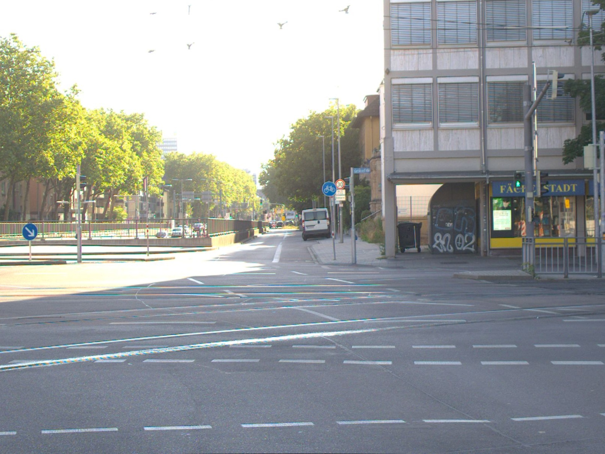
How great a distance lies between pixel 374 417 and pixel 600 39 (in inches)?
1482

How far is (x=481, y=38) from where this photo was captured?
4937cm

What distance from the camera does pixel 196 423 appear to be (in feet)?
31.4

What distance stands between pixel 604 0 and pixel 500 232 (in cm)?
1000

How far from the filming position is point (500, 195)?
4935cm

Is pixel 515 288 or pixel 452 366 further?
pixel 515 288

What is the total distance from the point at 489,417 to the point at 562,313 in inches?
398

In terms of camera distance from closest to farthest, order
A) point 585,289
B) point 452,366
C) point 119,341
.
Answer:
point 452,366 < point 119,341 < point 585,289

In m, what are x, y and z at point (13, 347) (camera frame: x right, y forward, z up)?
(-3.44, 15.40, -1.43)

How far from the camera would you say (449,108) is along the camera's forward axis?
49522mm

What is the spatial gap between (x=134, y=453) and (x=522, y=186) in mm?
40491

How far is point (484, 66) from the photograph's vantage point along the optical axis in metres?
49.4

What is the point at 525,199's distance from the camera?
54052 mm

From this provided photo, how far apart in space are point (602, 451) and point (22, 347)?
28.1ft

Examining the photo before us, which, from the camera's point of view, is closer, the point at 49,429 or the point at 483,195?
the point at 49,429

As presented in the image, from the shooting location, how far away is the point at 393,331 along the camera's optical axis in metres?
17.3

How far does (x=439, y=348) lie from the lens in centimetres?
1491

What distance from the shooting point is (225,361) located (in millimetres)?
13653

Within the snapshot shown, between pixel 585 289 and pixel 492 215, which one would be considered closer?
pixel 585 289

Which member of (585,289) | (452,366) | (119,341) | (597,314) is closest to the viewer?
(452,366)

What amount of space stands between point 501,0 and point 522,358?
37.1 metres

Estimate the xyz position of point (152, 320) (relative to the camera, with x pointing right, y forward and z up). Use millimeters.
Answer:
(-2264, 19527, -1401)

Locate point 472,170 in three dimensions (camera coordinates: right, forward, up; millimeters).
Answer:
(6499, 49567, 2166)
